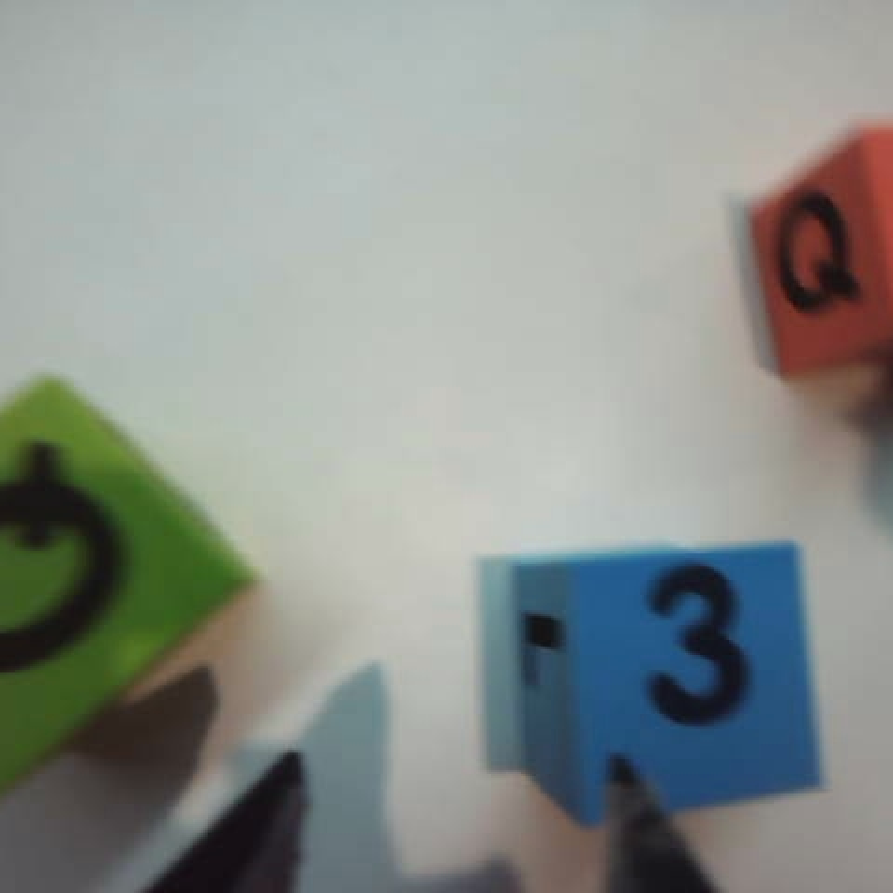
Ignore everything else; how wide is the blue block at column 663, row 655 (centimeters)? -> 6.4 cm.
